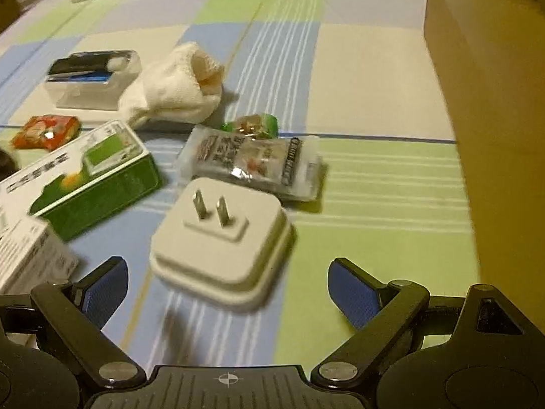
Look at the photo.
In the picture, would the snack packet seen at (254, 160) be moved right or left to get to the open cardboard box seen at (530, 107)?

Right

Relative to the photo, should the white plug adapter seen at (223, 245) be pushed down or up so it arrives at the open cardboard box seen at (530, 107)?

Up

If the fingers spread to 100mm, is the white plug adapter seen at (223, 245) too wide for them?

Nope

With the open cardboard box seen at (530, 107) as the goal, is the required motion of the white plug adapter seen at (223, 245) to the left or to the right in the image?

Right

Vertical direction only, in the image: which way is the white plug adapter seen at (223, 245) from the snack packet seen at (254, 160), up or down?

Down

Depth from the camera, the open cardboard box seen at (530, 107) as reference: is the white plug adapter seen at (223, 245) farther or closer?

Farther

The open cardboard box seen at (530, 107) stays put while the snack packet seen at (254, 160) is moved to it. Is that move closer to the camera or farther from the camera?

Closer

